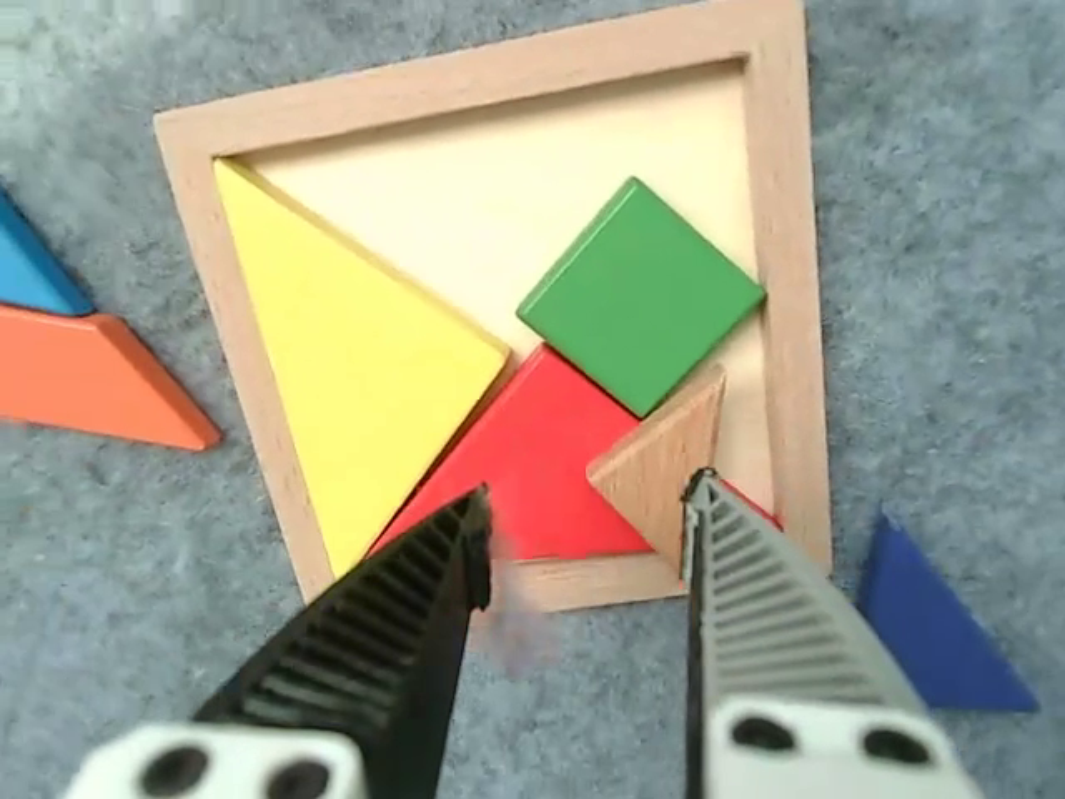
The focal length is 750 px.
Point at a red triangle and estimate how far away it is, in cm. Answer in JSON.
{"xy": [533, 483], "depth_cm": 16.1}
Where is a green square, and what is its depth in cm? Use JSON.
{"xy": [641, 298], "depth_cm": 14.7}
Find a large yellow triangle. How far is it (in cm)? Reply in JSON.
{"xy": [341, 357], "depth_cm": 15.2}
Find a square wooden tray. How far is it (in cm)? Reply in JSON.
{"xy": [501, 75], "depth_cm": 13.7}
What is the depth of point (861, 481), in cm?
16.7
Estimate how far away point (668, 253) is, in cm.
14.4
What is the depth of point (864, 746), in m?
0.073
